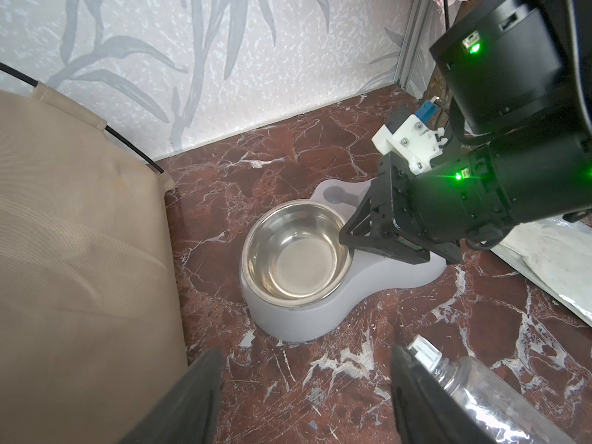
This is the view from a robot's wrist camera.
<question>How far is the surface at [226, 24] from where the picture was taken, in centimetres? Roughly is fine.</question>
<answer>43 centimetres.</answer>
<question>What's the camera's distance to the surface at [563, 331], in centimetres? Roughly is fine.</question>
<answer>29 centimetres.</answer>
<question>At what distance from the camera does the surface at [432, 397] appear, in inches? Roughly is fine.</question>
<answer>3 inches.</answer>
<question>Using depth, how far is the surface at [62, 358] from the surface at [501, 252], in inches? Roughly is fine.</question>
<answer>19 inches.</answer>
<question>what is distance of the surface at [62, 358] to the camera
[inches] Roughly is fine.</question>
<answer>7 inches.</answer>
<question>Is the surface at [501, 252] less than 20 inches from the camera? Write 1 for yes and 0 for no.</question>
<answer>1</answer>
